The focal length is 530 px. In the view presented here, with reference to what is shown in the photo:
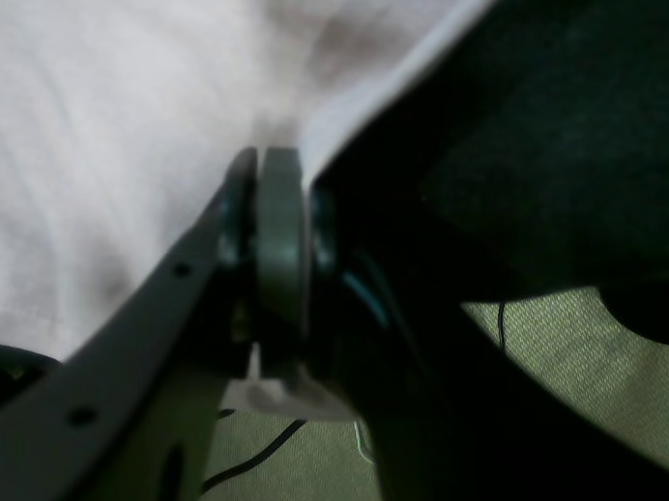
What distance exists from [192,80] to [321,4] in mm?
34

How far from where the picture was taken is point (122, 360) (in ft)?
0.21

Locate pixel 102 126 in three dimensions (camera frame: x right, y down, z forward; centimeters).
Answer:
(-5.6, -3.0, 12.4)

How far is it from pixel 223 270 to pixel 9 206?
93mm

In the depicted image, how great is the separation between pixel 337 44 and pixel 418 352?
2.39 inches

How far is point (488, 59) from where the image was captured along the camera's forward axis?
0.308 ft

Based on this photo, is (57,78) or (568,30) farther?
(57,78)

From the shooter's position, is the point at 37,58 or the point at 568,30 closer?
the point at 568,30

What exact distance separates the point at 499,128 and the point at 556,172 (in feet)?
0.04

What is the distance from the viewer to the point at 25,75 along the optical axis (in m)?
0.13

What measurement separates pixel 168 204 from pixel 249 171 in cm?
3.0

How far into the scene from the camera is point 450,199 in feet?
0.34

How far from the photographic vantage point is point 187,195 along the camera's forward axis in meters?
0.12

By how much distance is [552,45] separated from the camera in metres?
0.09

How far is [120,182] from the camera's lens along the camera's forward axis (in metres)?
0.13

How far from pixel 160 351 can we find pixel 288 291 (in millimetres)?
29

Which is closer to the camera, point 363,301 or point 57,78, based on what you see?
point 363,301

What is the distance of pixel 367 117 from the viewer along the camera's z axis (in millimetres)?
98

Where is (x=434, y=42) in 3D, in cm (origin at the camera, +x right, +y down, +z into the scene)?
(1.7, -3.6, 9.2)

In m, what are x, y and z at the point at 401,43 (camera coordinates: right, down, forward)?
(0.012, -0.037, 0.095)

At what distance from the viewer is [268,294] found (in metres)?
0.09
